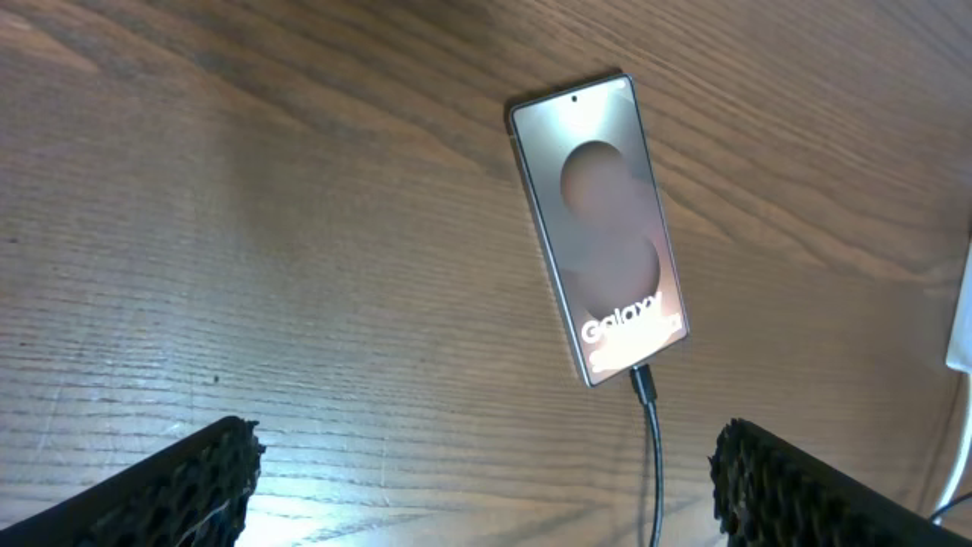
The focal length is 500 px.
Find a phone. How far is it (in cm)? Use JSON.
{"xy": [579, 134], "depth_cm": 26.0}
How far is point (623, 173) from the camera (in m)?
0.274
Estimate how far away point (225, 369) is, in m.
0.212
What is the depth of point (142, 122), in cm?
19.0
